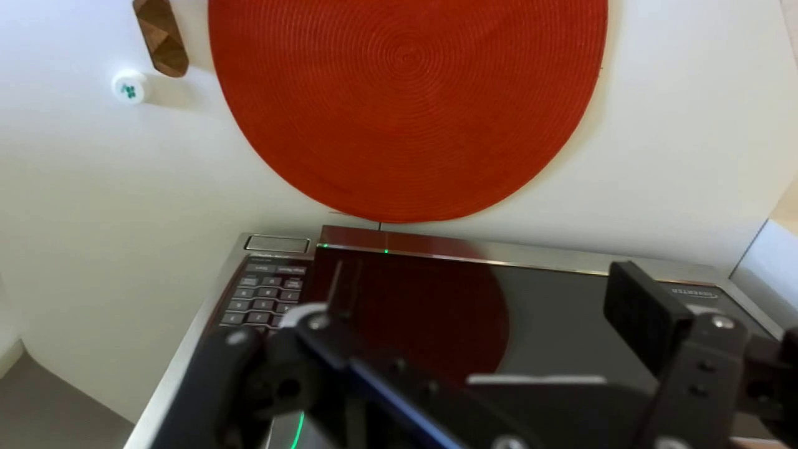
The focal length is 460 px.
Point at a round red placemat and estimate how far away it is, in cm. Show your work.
Position in the image: (408, 100)
Endpoints: (232, 111), (583, 111)
Size in pixels = 583 - 232 = 351 px
Real size ~ 36.0 cm
Depth = focal length * real size / size in pixels = 460 * 36.0 / 351 = 47.2 cm
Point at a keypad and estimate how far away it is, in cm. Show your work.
Position in the image: (264, 295)
Endpoints: (233, 288), (299, 298)
Size in pixels = sqrt((299 - 233)**2 + (298 - 288)**2) = 67 px
Real size ~ 6.2 cm
Depth = focal length * real size / size in pixels = 460 * 6.2 / 67 = 42.6 cm
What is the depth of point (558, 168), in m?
0.512
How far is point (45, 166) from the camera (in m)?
0.498
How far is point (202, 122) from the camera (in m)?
0.474
